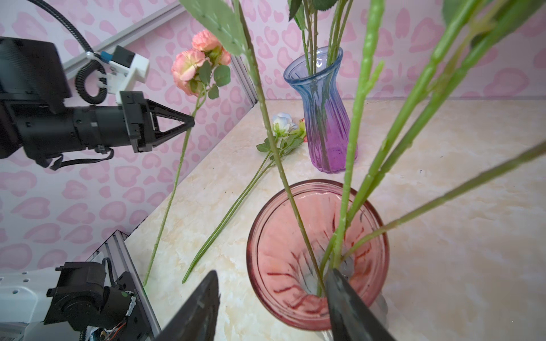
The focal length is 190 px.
**If you removed whichever of the pink bloom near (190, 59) or the purple vase near (325, 114) is further left in the image, which would remain?
a. the pink bloom
b. the purple vase**
b

**Which way, right or left, should the robot turn its wrist to bring the pink bloom to the middle of the picture?
a. right
b. left**
b

**Should the photographer's focus distance for the pink bloom be set nearer or farther compared with that for the pink vase near (279, 265)?
a. nearer
b. farther**
b

